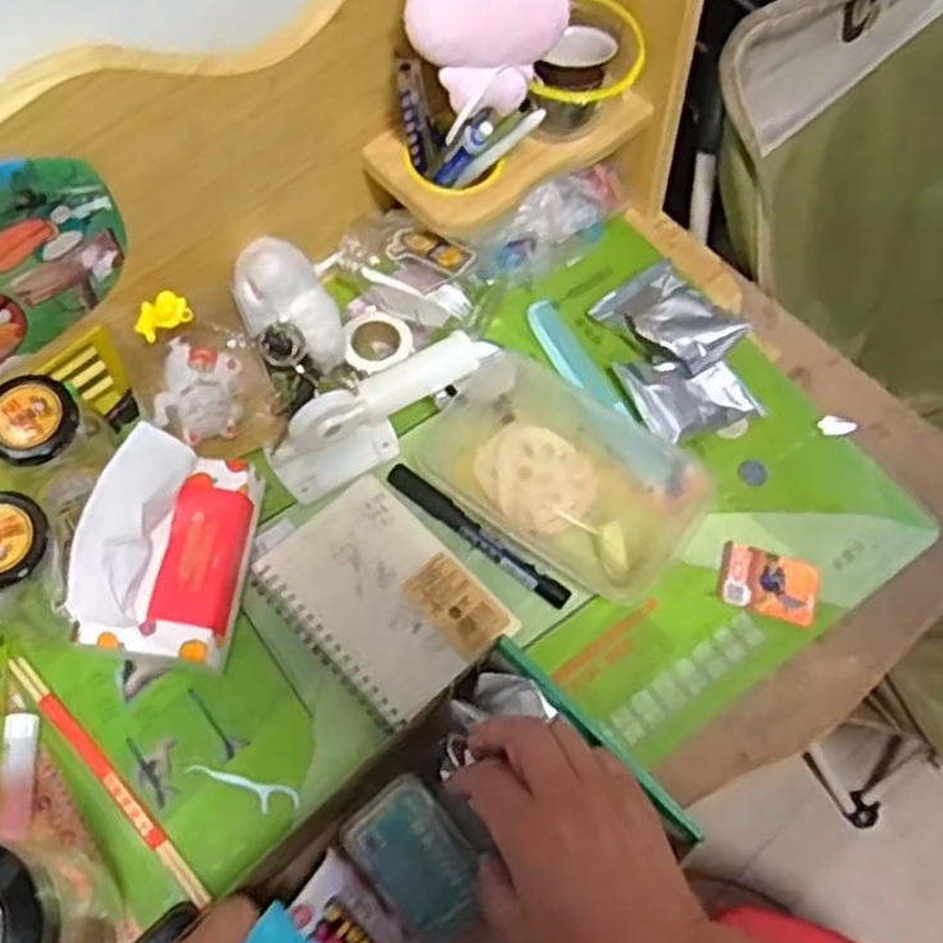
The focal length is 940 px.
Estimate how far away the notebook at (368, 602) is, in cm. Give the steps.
Edge pixels: (304, 520), (458, 679)
Physical size ≈ 13.9 cm
Size in the image = √((458 − 304)² + (679 − 520)²) = 221 px
Depth = focal length × physical size / size in the image = 940 × 13.9 / 221 = 59.1 cm
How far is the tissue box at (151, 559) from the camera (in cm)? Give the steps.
Edge pixels: (186, 444), (132, 659)
Physical size ≈ 13.4 cm
Size in the image = √((186 − 132)² + (659 − 444)²) = 222 px
Depth = focal length × physical size / size in the image = 940 × 13.4 / 222 = 56.7 cm
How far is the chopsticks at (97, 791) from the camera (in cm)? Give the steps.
Edge pixels: (21, 656), (159, 914)
Physical size ≈ 17.3 cm
Size in the image = √((159 − 21)² + (914 − 656)²) = 293 px
Depth = focal length × physical size / size in the image = 940 × 17.3 / 293 = 55.5 cm
